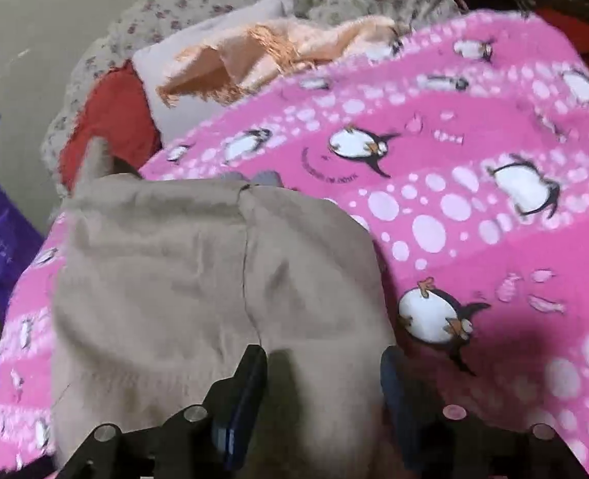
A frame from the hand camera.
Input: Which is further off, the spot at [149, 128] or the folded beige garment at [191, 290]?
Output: spot at [149, 128]
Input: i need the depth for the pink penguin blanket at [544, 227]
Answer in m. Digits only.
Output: 0.149
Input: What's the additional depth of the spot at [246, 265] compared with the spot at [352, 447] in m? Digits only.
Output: 0.061
